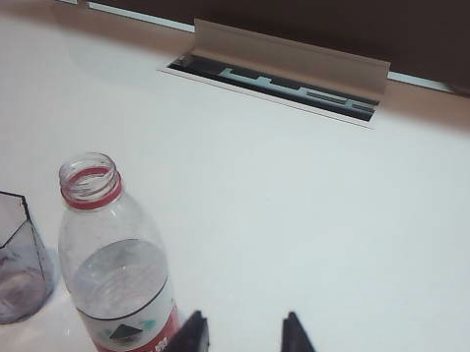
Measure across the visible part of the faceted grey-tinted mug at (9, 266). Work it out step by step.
Real span ≈ 12.0 cm
Edge pixels: (9, 193), (9, 322)
Span in the image = 322 - 193 = 129 px
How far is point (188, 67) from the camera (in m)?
0.804
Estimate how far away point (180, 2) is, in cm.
84.9
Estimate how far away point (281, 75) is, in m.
0.793
